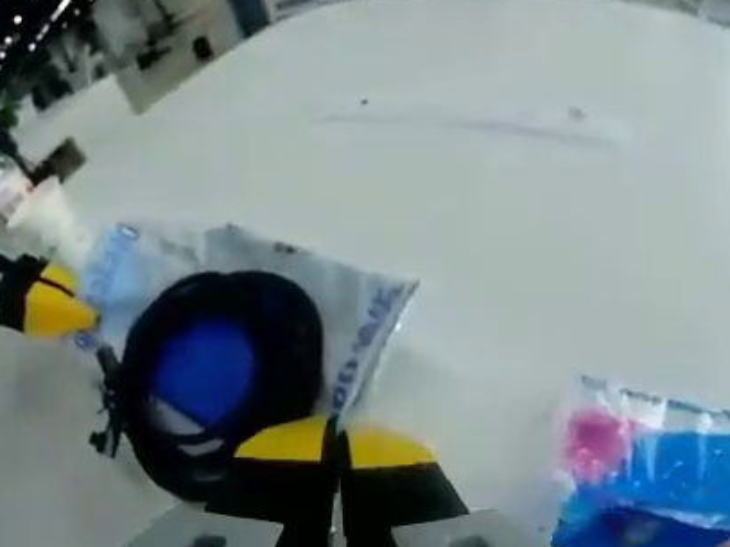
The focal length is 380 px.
Between the surface at column 460, row 266 and the pouch at column 366, row 314, the nearer to the camera turns out to be the pouch at column 366, row 314.
In the real scene, the surface at column 33, row 137 and the surface at column 538, row 45 are separated by 2191 millimetres, point to point.
In camera coordinates, the surface at column 33, row 137 has a depth of 1316 millimetres.
Of the surface at column 612, row 499 and the surface at column 538, row 45, the more remote from the camera is the surface at column 538, row 45.
The distance between the camera and the surface at column 628, row 45 comes out to 332 millimetres.
